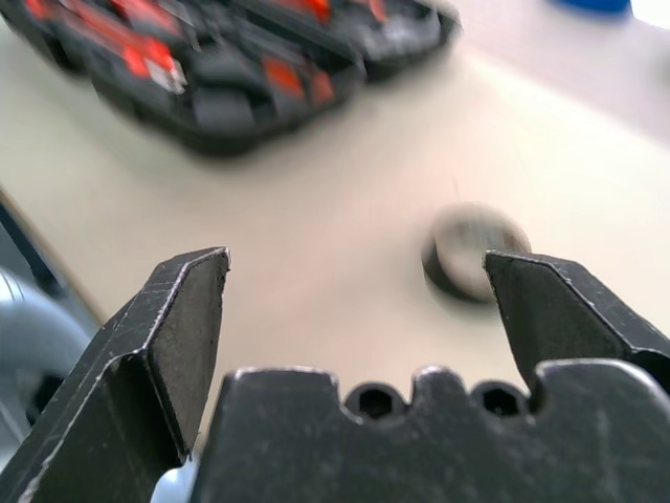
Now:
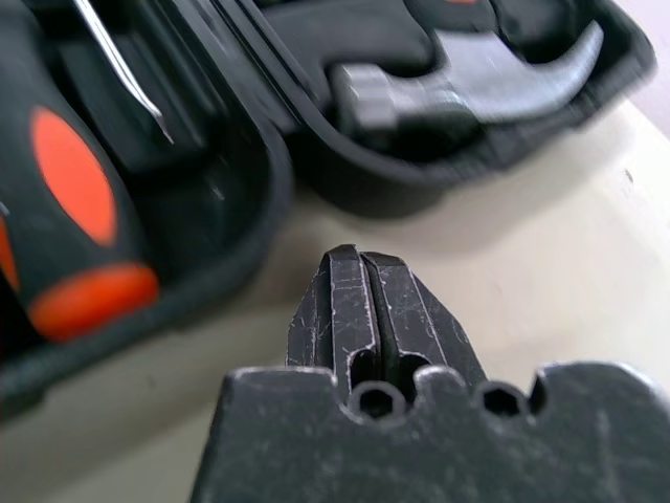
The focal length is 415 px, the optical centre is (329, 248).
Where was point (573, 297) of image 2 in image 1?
[447, 93]
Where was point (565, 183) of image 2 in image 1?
[433, 66]
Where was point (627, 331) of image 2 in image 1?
[469, 99]
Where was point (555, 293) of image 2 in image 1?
[440, 93]
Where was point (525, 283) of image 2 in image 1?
[428, 91]
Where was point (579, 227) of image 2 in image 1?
[442, 77]
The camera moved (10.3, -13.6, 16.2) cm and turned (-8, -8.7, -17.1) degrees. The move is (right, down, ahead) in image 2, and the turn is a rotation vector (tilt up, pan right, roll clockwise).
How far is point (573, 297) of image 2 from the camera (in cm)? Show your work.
Match in image 1: (447, 93)
Lens distortion: small
Without the rotation = (447, 93) rotated by (8, 8.7, 17.1) degrees = (584, 69)
Shift in y = 69 - 297 = -228 px
Pixels from centre = 69 - 248 = -179 px
Depth = (focal length · move down - pixels from centre · move ahead) / shift = (415 · (-13.6) - (-179) · 16.2) / (-228) = (-5644 - (-2899.8)) / (-228) = -2744.2 / (-228) = 12.0 cm
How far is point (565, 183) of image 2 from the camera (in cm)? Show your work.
Match in image 1: (433, 66)
Lens distortion: small
Without the rotation = (433, 66) rotated by (8, 8.7, 17.1) degrees = (579, 33)
Shift in y = 33 - 183 = -150 px
Pixels from centre = 33 - 248 = -215 px
Depth = (focal length · move down - pixels from centre · move ahead) / shift = (415 · (-13.6) - (-215) · 16.2) / (-150) = (-5644 - (-3483)) / (-150) = -2161 / (-150) = 14.4 cm
